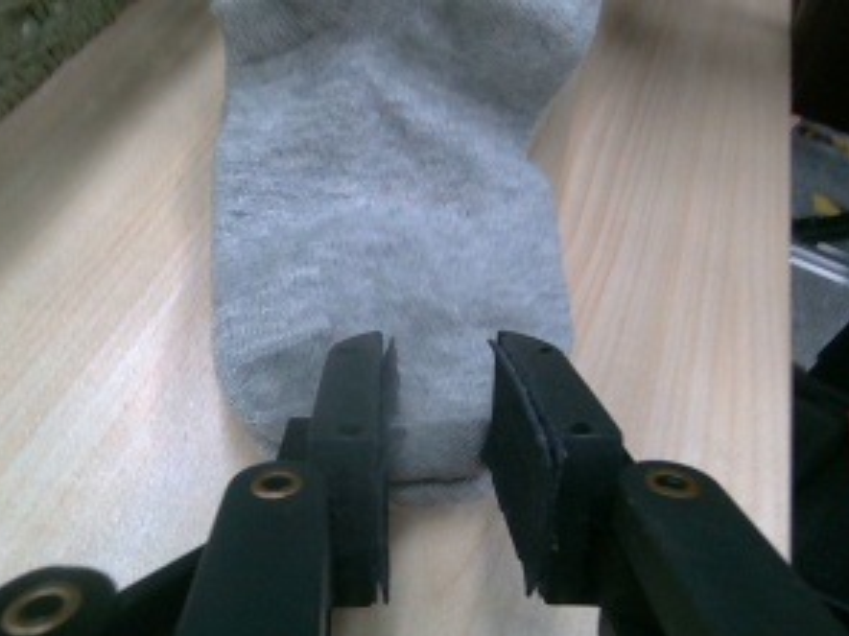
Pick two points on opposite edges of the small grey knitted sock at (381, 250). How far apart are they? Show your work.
Physical size ≈ 7.6 cm
Edge pixels: (217, 250), (556, 250)
Size in pixels = 556 - 217 = 339 px
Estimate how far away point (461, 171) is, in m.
0.143
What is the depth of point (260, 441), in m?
0.104
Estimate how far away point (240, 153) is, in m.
0.134
